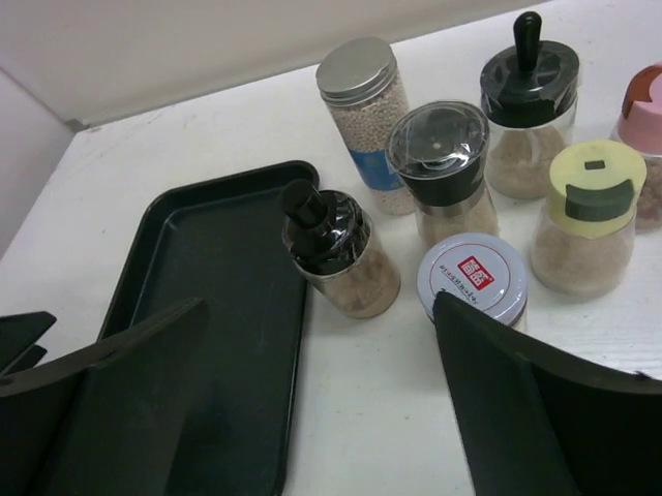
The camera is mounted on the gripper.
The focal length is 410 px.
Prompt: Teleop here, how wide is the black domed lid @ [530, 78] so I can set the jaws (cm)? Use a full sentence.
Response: The physical width of the black domed lid @ [530, 78] comes out to 6.4 centimeters.

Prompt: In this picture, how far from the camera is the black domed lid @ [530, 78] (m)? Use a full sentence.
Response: The estimated depth of the black domed lid @ [530, 78] from the camera is 0.268 meters.

